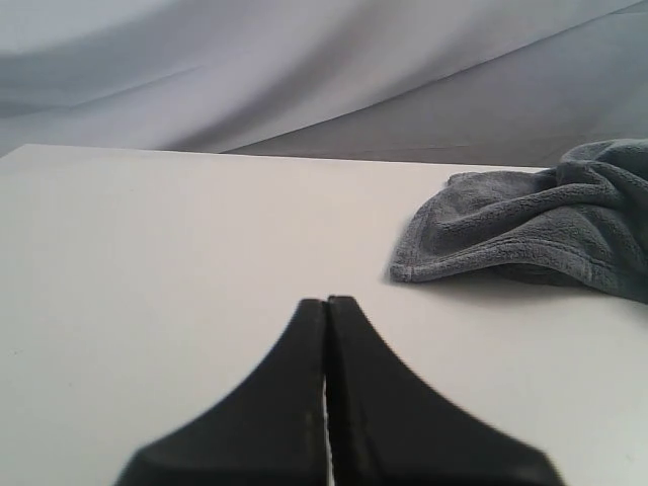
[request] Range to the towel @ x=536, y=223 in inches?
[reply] The towel @ x=536, y=223 sits about 17.5 inches away.
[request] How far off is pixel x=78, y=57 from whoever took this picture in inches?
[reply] That's 43.6 inches.
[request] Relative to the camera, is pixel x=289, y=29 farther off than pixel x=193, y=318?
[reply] Yes.
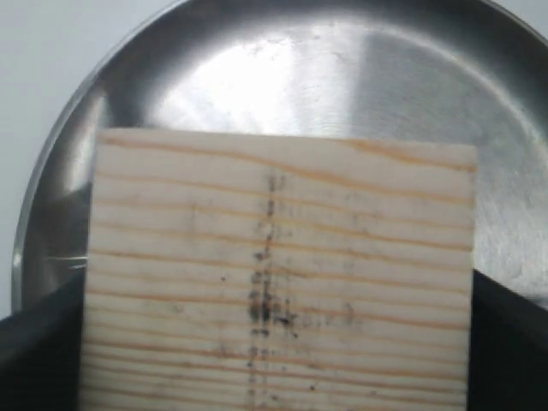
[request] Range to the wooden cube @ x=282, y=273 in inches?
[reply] The wooden cube @ x=282, y=273 sits about 3.0 inches away.
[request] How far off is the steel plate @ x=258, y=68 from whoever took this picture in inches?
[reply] That's 7.9 inches.
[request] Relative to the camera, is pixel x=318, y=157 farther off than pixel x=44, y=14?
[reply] No.
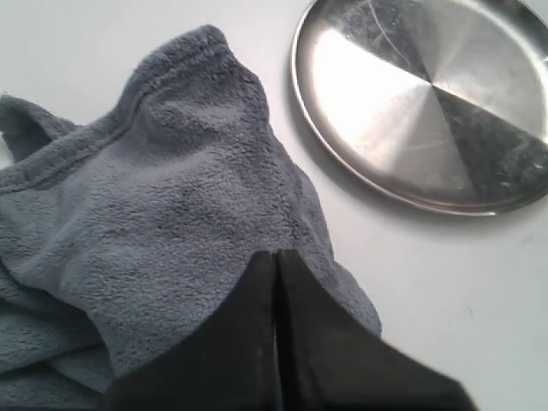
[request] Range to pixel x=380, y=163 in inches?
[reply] Pixel x=380, y=163 sits about 13.3 inches away.
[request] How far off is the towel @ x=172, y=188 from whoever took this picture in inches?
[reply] That's 8.0 inches.
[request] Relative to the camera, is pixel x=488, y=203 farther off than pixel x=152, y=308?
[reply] Yes.
